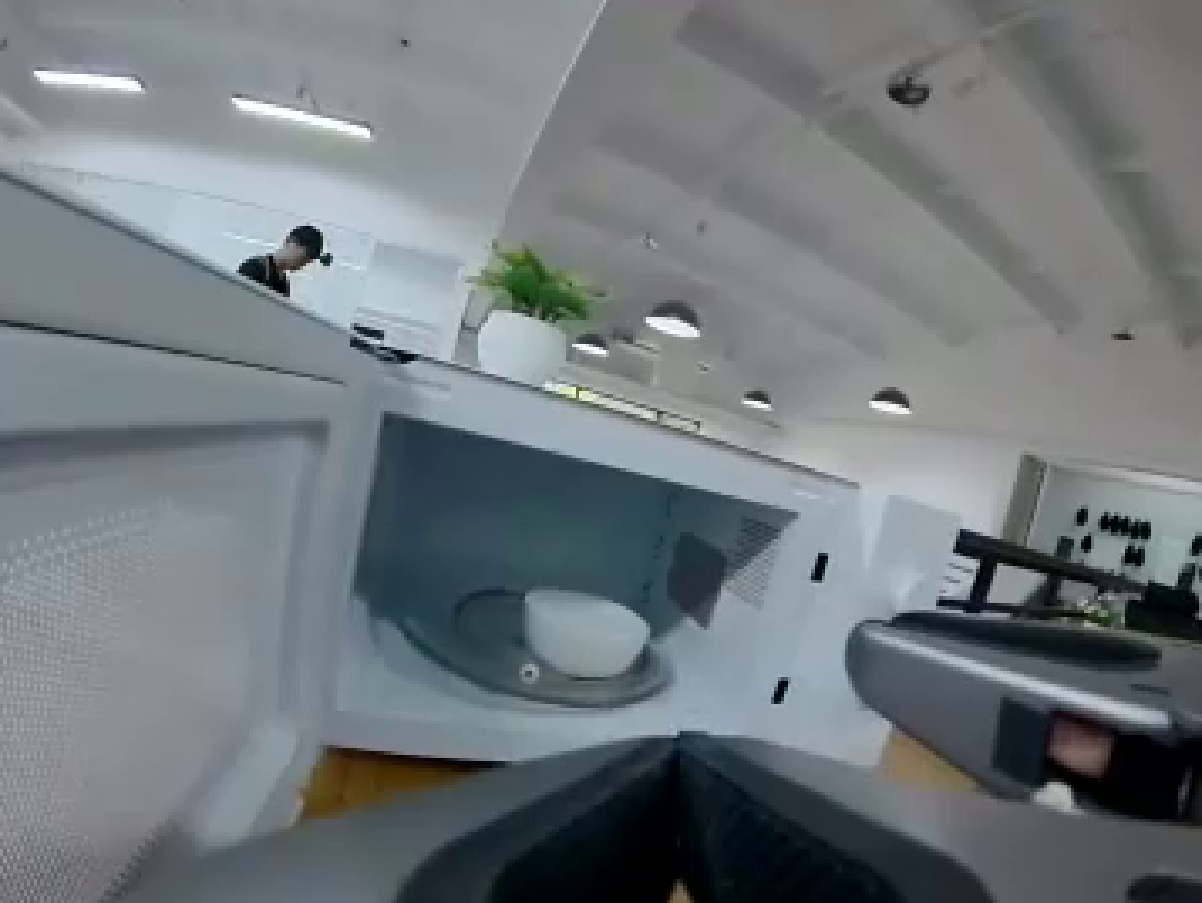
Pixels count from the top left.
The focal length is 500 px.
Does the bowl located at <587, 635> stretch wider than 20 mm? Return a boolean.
True
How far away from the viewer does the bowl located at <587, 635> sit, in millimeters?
Approx. 356 mm.
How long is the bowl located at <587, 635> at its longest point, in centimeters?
Approx. 9.4 cm.
